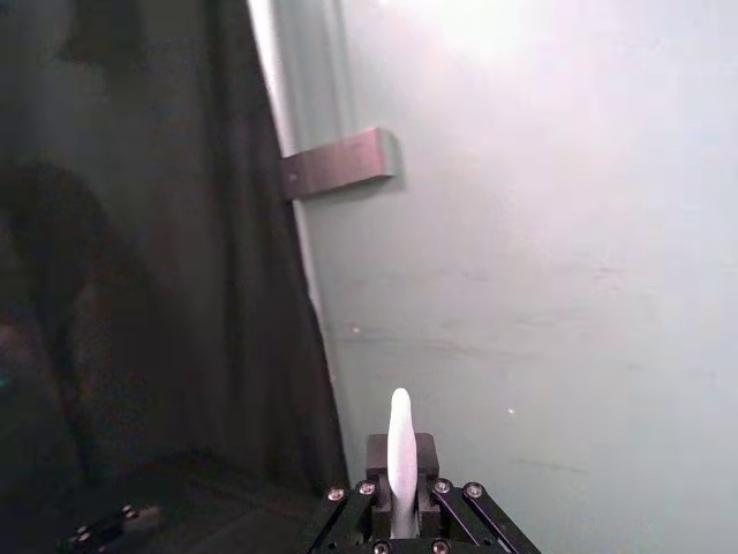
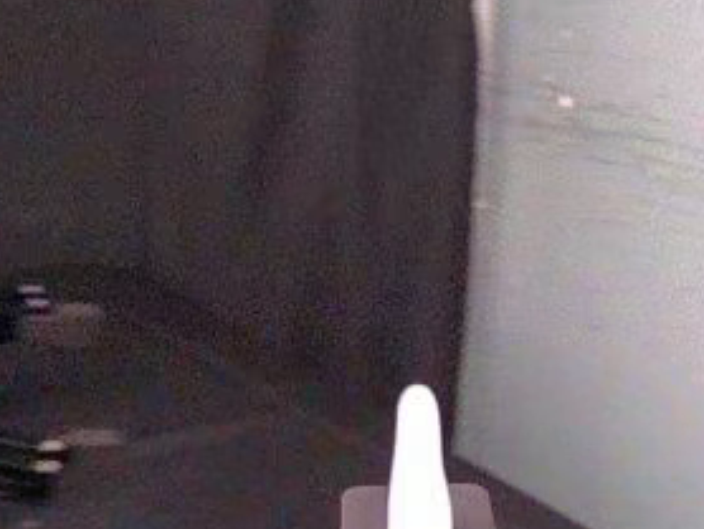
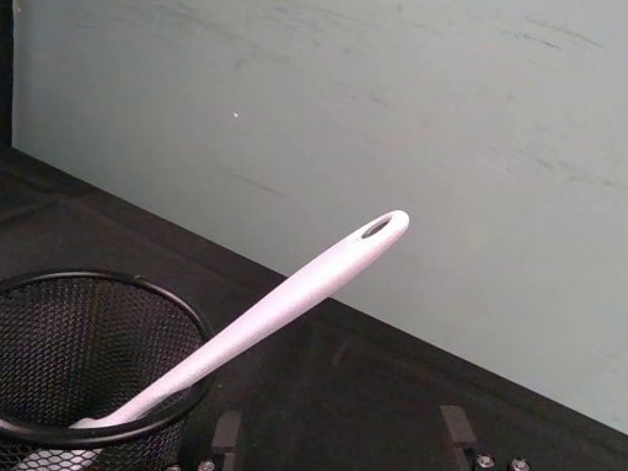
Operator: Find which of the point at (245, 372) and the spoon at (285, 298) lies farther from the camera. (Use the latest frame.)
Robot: point at (245, 372)
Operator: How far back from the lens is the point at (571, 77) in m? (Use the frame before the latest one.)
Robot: 0.892
